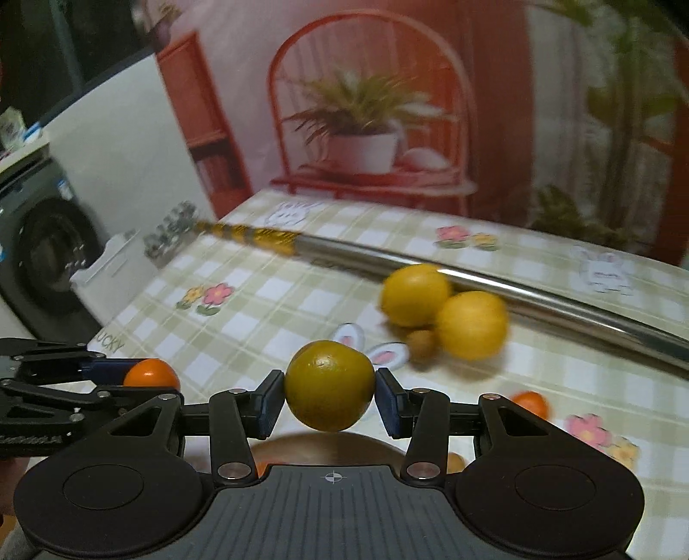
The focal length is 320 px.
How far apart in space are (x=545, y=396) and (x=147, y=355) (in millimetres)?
405

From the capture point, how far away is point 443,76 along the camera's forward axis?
1.356 feet

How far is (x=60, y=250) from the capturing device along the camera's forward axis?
1056 mm

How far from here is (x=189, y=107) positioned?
2.166 feet

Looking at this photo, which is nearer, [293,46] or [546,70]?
[546,70]

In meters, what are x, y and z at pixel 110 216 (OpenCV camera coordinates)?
(-1.019, -0.395, 1.200)

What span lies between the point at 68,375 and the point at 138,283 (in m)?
1.07

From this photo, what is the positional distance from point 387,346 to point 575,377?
0.560ft

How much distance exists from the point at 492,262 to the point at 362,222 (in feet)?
0.62

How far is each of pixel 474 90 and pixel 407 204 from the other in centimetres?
27.8

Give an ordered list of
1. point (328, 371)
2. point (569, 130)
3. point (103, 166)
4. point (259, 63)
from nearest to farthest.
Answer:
point (328, 371)
point (569, 130)
point (259, 63)
point (103, 166)

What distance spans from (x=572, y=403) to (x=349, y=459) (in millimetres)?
179

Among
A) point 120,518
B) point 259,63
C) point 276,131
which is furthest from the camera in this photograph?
point 276,131

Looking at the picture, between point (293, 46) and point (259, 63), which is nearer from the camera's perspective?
point (293, 46)

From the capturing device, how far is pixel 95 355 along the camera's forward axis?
0.581 feet

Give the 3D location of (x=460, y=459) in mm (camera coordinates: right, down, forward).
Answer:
(82, 100, 174)

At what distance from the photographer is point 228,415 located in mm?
84

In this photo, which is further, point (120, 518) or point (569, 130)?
point (569, 130)

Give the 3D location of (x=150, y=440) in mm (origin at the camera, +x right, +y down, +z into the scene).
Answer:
(-41, 32, 61)

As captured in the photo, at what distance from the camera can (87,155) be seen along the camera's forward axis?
39.36 inches

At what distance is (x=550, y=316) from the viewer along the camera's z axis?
9.25 inches

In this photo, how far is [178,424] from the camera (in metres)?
0.08

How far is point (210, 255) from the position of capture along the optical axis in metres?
0.46
